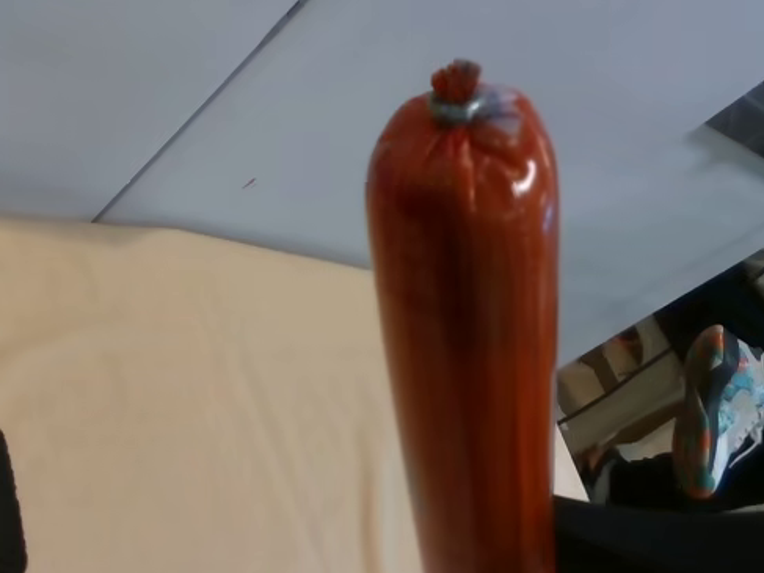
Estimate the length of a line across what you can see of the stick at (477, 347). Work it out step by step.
Real span ≈ 2.7 cm
Endpoints: (385, 347), (556, 347)
Apparent span = 556 - 385 = 171 px
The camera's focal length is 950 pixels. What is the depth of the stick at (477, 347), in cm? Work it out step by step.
Depth = focal length * real span / apparent span = 950 * 2.7 / 171 = 15.0 cm
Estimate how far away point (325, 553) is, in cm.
58.7
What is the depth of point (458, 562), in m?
0.187
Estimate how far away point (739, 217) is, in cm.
106.4
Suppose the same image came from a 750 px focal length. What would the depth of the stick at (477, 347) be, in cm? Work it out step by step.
Depth = focal length * real span / apparent span = 750 * 2.7 / 171 = 11.8 cm
